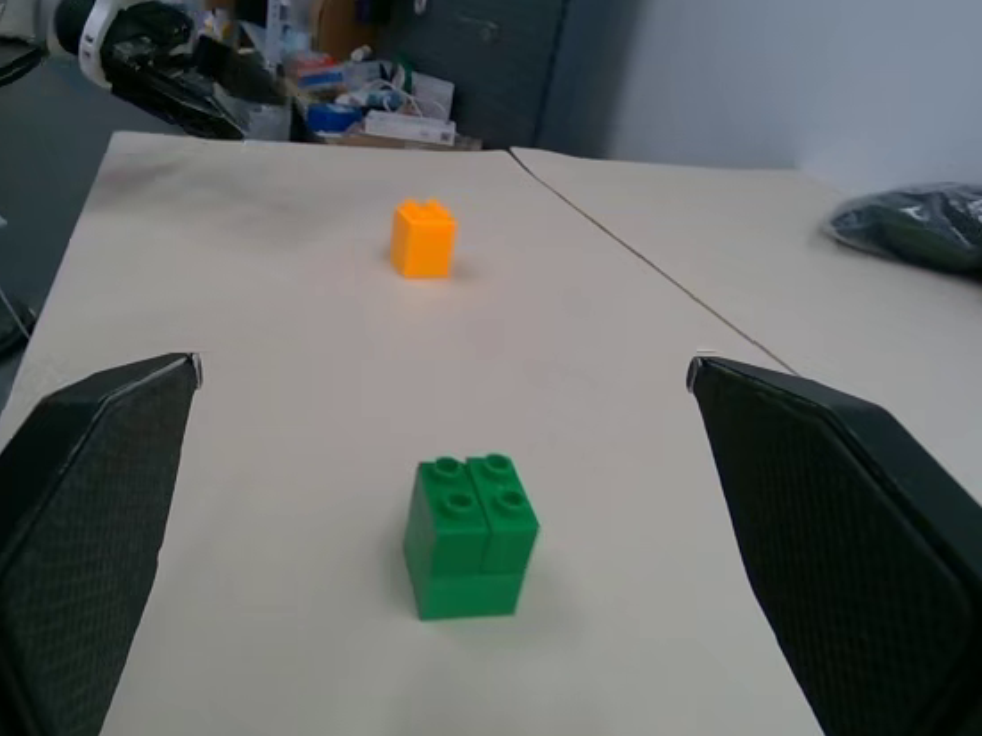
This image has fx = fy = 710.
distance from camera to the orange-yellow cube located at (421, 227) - 0.417 m
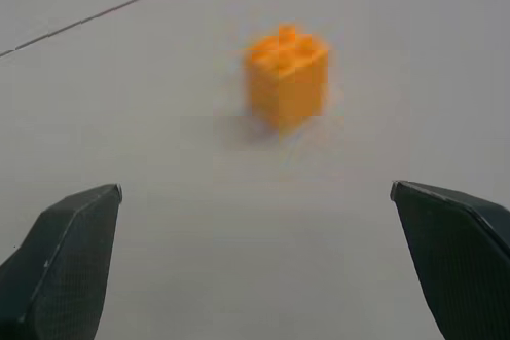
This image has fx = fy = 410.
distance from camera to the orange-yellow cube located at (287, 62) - 0.186 m
